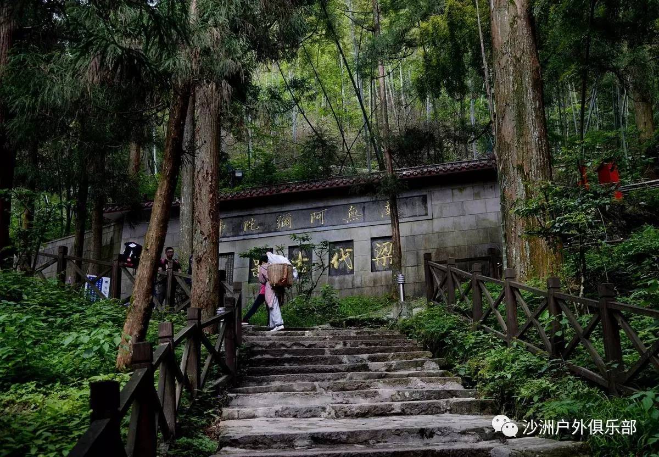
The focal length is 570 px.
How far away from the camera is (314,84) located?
1091 inches

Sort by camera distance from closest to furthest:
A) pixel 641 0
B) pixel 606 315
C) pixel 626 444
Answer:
pixel 626 444
pixel 606 315
pixel 641 0

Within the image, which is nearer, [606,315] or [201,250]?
[606,315]

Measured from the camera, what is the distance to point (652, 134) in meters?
14.3

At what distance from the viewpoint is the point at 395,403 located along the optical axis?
577cm

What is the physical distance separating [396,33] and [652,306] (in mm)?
10580

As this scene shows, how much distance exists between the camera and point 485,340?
22.7 feet

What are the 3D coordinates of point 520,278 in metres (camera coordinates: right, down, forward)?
(2.39, 0.63, 7.12)

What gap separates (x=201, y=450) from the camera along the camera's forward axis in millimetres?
4535

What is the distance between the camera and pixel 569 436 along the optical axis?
4461mm

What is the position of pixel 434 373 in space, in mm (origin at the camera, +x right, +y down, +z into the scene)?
(1278, 1759, 6914)

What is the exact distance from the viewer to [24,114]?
30.5 ft

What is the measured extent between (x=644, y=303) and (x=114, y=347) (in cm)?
565

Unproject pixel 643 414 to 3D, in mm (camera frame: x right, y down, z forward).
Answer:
(2254, 1339, 4086)

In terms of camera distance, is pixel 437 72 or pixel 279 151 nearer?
pixel 437 72

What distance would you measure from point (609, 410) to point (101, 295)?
28.7 ft

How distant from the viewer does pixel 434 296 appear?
371 inches

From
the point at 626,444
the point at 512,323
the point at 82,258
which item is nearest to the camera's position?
the point at 626,444

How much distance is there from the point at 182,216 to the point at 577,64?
8676 mm

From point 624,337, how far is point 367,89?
64.8 feet

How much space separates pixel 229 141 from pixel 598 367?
27817 mm

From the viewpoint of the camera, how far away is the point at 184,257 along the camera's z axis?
40.5ft

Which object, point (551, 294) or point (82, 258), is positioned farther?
point (82, 258)
